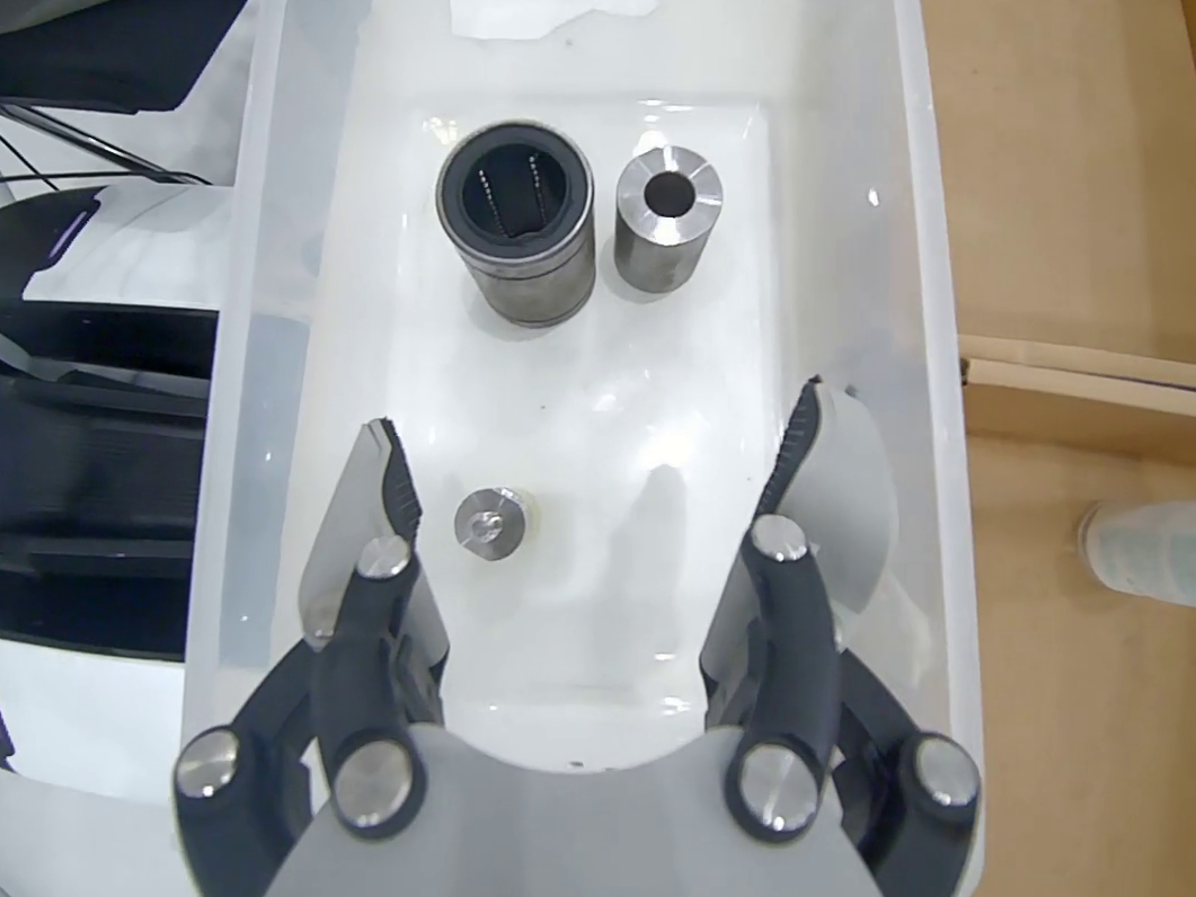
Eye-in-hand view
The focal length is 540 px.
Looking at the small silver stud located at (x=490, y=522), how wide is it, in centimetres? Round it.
Probably around 3cm.

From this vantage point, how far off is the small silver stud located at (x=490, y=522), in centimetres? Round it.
Around 19cm.

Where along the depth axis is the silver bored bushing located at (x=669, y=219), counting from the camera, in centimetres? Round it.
19cm.

